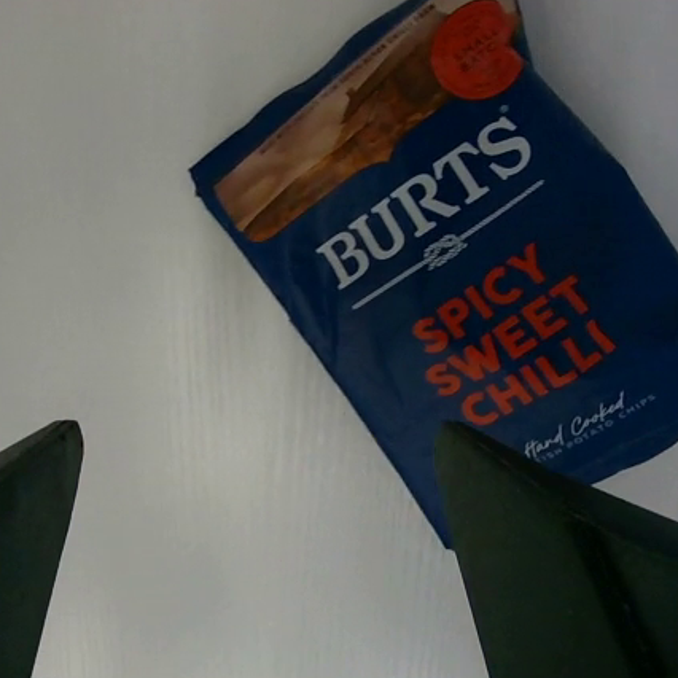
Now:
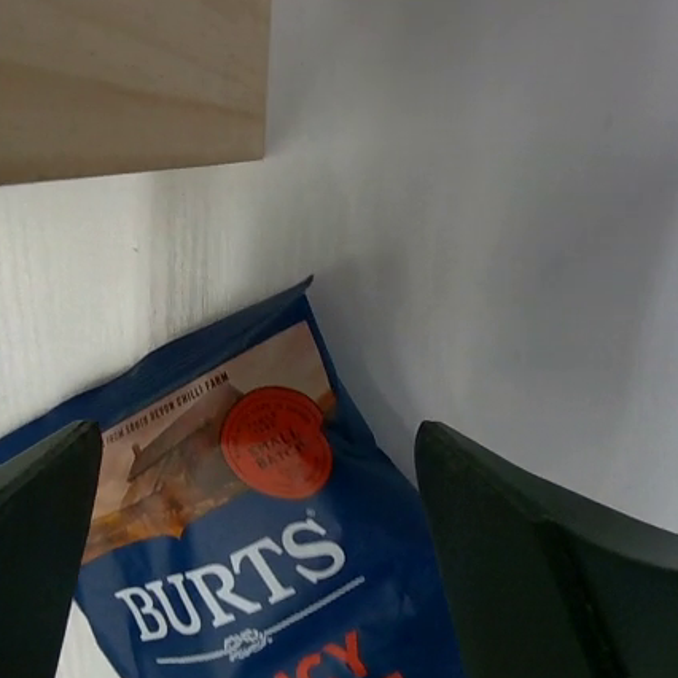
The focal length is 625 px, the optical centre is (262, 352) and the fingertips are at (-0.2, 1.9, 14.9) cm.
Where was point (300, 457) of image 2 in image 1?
[498, 54]
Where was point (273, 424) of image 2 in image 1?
[477, 28]
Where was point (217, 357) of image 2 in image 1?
out of view
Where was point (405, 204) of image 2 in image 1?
out of view
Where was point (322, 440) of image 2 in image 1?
[510, 48]
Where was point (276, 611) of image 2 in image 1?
[472, 213]
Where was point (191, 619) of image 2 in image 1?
[394, 240]
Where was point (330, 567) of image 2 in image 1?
[518, 163]
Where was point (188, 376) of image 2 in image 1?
[397, 21]
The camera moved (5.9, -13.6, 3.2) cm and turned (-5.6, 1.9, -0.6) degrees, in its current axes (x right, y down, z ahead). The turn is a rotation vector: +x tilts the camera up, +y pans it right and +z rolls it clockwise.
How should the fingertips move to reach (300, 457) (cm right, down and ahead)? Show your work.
In image 1: (498, 54)
Lens distortion: small
Corrected for the turn = (498, 54) rotated by (5.6, -1.9, 0.6) degrees = (490, -18)
Parallax in y = -18 - 457 = -475 px
Pixels from centre = -18 - 352 = -370 px
Depth = (focal length * move down - pixels from centre * move ahead) / parallax = (625 * (-13.6) - (-370) * 3.2) / (-475) = (-8500 - (-1184)) / (-475) = -7316 / (-475) = 15.4 cm
Right of the camera = (x - centre x) * depth / focal length = (300 - 262) * 15.4 / 625 = 0.9 cm
Down from the camera = (y - centre y) * depth / focal length = (457 - 352) * 15.4 / 625 = 2.6 cm
From the fingertips = (right, down, depth) - fingertips = (0.9, 2.6, 15.4) - (-0.2, 1.9, 14.9) = (1.1, 0.7, 0.5) cm
Between the fingers? yes
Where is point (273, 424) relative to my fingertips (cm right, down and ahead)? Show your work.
In image 1: (477, 28)
Lens distortion: small
Corrected for the turn = (477, 28) rotated by (5.6, -1.9, 0.6) degrees = (470, -47)
Parallax in y = -47 - 424 = -471 px
Pixels from centre = -47 - 352 = -399 px
Depth = (focal length * move down - pixels from centre * move ahead) / parallax = (625 * (-13.6) - (-399) * 3.2) / (-471) = (-8500 - (-1276.8)) / (-471) = -7223.2 / (-471) = 15.3 cm
Right of the camera = (x - centre x) * depth / focal length = (273 - 262) * 15.3 / 625 = 0.3 cm
Down from the camera = (y - centre y) * depth / focal length = (424 - 352) * 15.3 / 625 = 1.8 cm
From the fingertips = (right, down, depth) - fingertips = (0.3, 1.8, 15.3) - (-0.2, 1.9, 14.9) = (0.5, -0.1, 0.4) cm
Between the fingers? yes
